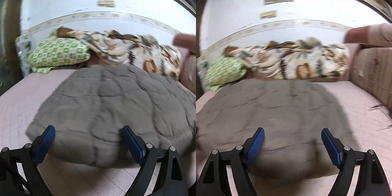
Input: Give an estimate of the distance between the surface at <164, 91> and the surface at <62, 48>.
[A] 35.8 centimeters
[B] 61.1 centimeters
Output: B
Input: how about the surface at <164, 91>, is it farther than 11 centimeters from the camera
[A] No
[B] Yes
Output: B
Input: Tell me which of the green checked pillow at pixel <60, 56> and the surface at <82, 90> is more distant from the lens.
[A] the green checked pillow at pixel <60, 56>
[B] the surface at <82, 90>
Output: A
Input: how far is it the pale pink quilted cover at pixel <13, 108> to the green checked pillow at pixel <60, 56>
[A] 44.8 centimeters
[B] 66.8 centimeters
Output: A
Input: How far from the camera would you say the pale pink quilted cover at pixel <13, 108> is?
[A] 77.9 centimeters
[B] 25.7 centimeters
[C] 37.2 centimeters
[D] 53.8 centimeters
Output: B
Input: Along the viewing direction, how far away is the surface at <135, 52>?
[A] 26.6 centimeters
[B] 58.4 centimeters
Output: B
Input: Which is nearer in depth, the surface at <23, 136> or the surface at <105, 58>?
[A] the surface at <23, 136>
[B] the surface at <105, 58>
Output: A
